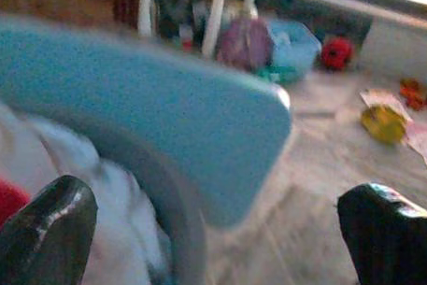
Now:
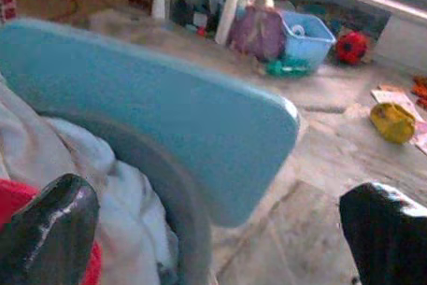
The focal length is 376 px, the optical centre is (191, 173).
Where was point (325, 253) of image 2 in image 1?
[325, 258]
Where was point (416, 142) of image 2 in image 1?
[408, 142]
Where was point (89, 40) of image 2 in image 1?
[68, 38]
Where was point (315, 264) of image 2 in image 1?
[316, 270]
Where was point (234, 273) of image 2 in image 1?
[234, 284]
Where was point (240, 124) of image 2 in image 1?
[231, 118]
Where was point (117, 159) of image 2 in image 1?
[100, 157]
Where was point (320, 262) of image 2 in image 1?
[321, 267]
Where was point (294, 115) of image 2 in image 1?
[287, 104]
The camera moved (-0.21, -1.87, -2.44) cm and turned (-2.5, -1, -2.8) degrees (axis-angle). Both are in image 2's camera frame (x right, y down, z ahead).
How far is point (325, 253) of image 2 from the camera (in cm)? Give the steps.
Match in image 1: (325, 258)
Lens distortion: small
Corrected for the turn = (325, 258) rotated by (2.5, 1, 2.8) degrees = (327, 248)
Shift in y = 248 − 253 = -5 px, too small to triangulate
Depth ≈ 105.0 cm
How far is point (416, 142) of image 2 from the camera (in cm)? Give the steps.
Match in image 1: (408, 142)
Lens distortion: small
Corrected for the turn = (408, 142) rotated by (2.5, 1, 2.8) degrees = (419, 136)
Shift in y = 136 − 142 = -6 px, too small to triangulate
Depth ≈ 149.9 cm
